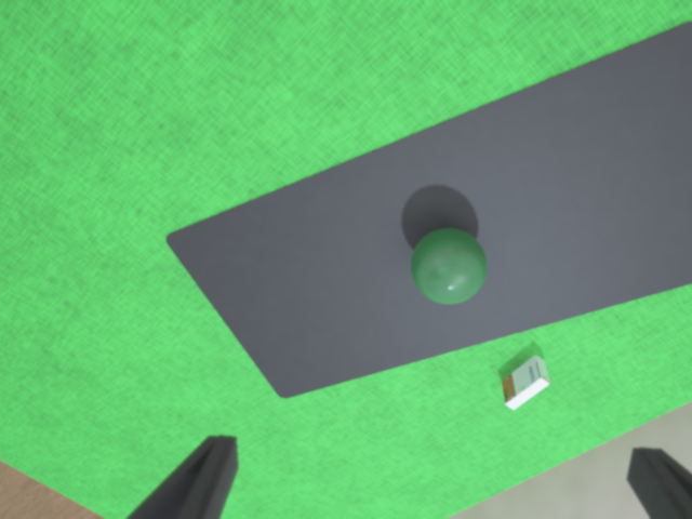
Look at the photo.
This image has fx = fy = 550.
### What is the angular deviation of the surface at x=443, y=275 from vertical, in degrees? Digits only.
69

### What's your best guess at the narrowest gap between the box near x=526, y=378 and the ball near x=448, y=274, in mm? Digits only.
130

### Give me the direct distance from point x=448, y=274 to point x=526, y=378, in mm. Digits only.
185

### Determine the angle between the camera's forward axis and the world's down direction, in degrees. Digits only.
33

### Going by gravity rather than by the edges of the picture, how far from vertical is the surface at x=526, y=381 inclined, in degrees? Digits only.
1

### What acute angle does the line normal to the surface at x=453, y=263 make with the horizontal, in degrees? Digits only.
53

